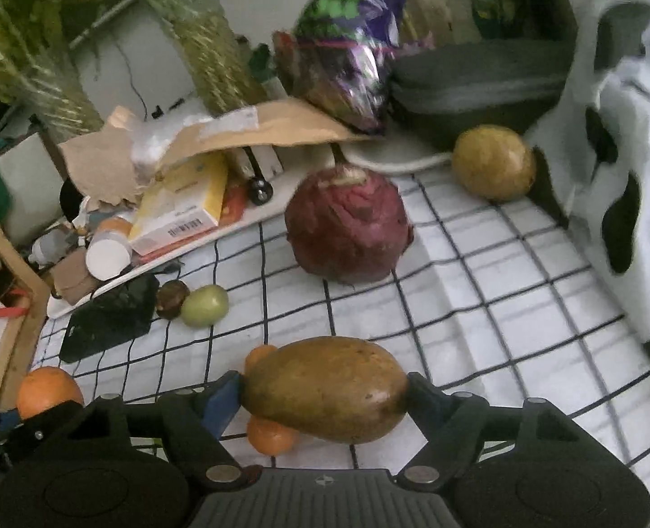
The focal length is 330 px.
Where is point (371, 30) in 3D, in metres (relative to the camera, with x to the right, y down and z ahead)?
(0.043, -0.220, 0.259)

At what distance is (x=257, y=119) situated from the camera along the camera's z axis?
11.52 inches

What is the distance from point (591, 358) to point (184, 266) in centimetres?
32.7

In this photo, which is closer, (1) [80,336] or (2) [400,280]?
(2) [400,280]

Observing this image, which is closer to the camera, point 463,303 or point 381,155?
point 463,303

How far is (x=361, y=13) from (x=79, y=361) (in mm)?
442

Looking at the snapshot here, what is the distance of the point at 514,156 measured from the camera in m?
0.198

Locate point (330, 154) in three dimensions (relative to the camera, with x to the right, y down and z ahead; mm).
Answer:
(6, -106, 316)

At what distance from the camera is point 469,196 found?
24.1cm

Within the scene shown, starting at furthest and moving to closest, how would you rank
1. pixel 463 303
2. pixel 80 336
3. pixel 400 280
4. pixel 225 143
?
1. pixel 80 336
2. pixel 225 143
3. pixel 400 280
4. pixel 463 303

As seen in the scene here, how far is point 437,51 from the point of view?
0.278 metres

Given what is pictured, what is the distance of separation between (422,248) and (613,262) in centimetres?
13.0

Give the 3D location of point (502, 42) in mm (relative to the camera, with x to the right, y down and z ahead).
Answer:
(186, -241, 264)

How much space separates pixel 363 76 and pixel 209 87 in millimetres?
194

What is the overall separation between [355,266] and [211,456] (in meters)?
0.143

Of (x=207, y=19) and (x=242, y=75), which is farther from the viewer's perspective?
(x=242, y=75)

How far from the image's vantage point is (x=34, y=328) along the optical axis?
22.74 inches

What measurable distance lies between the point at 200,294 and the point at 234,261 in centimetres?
5.6

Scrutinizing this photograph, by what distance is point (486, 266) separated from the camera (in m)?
0.197

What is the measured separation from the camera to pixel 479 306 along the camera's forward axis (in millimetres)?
181

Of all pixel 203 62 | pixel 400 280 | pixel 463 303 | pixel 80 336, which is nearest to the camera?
pixel 463 303

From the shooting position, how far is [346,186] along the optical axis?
0.184 metres

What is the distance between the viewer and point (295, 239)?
0.664ft
